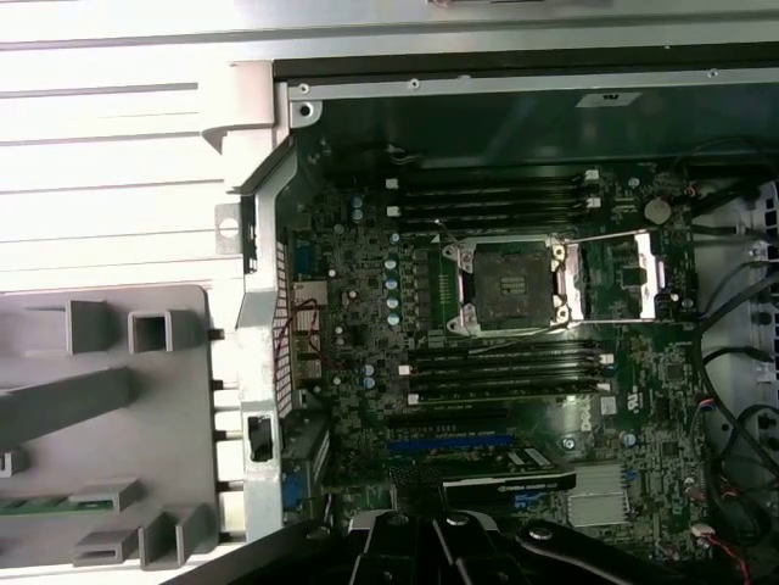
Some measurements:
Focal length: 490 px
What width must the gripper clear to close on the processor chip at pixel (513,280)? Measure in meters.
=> 0.060 m.
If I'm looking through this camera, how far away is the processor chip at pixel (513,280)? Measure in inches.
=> 14.3 in.
